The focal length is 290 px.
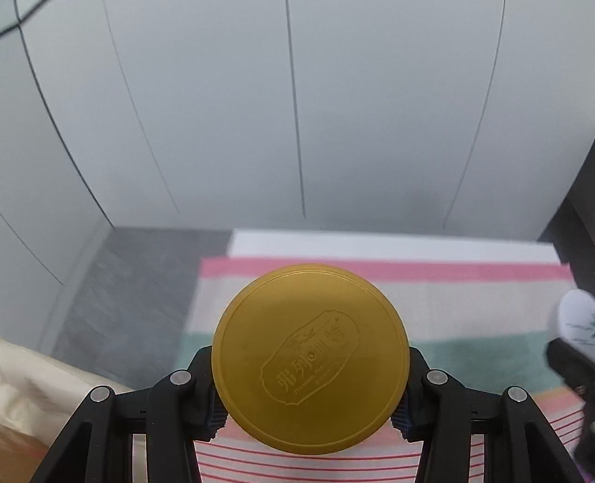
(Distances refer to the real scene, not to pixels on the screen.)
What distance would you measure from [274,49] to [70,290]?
1.091m

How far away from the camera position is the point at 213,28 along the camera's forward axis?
1.583 feet

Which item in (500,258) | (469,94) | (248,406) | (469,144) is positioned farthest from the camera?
(469,144)

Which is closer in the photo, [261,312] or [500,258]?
[261,312]

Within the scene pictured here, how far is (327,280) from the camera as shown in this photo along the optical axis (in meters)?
0.088

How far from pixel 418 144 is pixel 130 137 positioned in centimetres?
82.8

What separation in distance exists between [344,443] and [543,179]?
94.5 centimetres

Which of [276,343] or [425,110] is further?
[425,110]

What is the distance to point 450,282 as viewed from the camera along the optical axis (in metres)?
0.326

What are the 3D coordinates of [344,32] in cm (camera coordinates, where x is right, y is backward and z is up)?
(9.2, -46.9, 43.3)

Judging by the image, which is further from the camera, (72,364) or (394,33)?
(72,364)

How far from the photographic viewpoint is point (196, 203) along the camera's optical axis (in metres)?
0.926

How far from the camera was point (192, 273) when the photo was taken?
92.0 centimetres

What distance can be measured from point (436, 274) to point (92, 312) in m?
1.084

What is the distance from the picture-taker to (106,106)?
64.7 cm

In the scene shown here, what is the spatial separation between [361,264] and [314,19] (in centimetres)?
49.6

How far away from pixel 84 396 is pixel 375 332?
0.967ft

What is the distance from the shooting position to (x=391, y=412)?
6.8 centimetres

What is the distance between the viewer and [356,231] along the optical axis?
0.928 meters

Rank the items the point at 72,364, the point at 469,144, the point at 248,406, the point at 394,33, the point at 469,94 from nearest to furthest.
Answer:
the point at 248,406
the point at 394,33
the point at 469,94
the point at 469,144
the point at 72,364

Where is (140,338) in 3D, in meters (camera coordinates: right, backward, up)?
(-0.503, -0.775, -0.305)

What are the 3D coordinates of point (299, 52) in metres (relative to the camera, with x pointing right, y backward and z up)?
(0.001, -0.519, 0.406)

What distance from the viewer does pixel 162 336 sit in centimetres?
77.8
